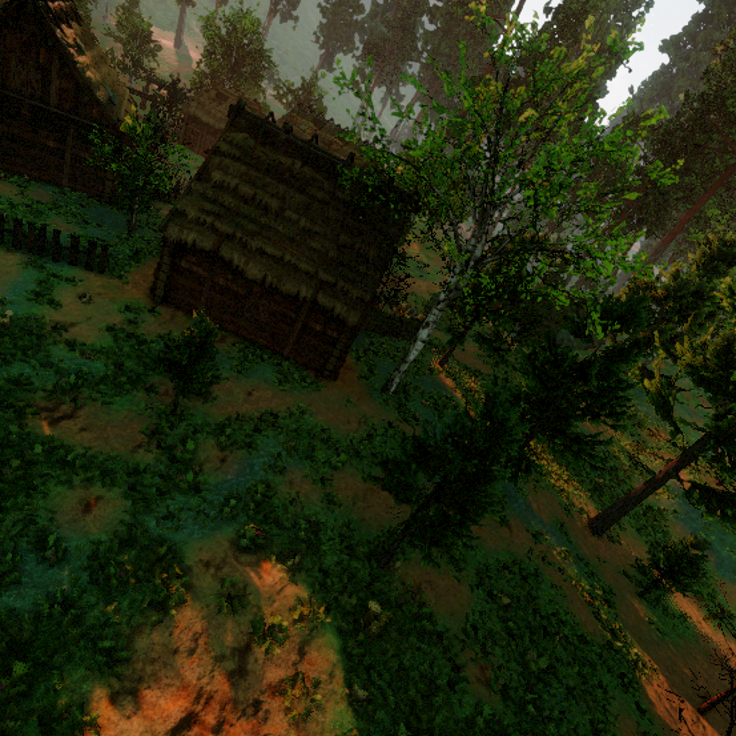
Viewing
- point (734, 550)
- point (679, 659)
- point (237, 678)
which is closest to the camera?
point (237, 678)

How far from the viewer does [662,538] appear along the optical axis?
23.4 metres

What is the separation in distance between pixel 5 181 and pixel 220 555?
2112 centimetres

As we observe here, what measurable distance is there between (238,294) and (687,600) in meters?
24.0

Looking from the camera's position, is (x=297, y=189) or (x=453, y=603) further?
(x=297, y=189)

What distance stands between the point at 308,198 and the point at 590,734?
19022 millimetres

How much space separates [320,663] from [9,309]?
14.2 metres

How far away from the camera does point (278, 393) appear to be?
53.5 ft

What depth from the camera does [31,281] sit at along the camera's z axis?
597 inches

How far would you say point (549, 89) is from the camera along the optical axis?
1238 centimetres

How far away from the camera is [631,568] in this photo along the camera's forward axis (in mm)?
19636

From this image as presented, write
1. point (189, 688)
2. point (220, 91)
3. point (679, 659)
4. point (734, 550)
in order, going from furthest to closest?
point (220, 91), point (734, 550), point (679, 659), point (189, 688)

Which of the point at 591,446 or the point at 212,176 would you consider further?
the point at 212,176

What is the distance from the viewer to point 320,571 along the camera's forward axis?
10.9m

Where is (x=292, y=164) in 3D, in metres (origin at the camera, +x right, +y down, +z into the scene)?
(-3.17, -8.46, 17.51)

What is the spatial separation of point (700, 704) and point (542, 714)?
26.5 ft

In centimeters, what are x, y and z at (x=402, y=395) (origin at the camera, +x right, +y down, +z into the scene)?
(161, 130, 2023)

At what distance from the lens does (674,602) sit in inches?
748

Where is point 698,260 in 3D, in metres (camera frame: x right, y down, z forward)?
(18.98, -6.24, 24.98)

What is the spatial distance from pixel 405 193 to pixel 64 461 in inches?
617

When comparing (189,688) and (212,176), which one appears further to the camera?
(212,176)

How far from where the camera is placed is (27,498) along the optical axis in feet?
29.3

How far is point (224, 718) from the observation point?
7568mm
